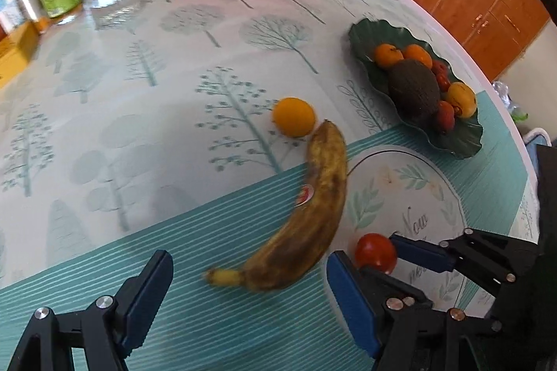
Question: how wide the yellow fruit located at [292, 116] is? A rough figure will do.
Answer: 4 centimetres.

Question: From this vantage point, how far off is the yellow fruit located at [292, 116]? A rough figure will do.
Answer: 18 centimetres.

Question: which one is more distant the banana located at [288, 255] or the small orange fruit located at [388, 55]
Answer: The small orange fruit.

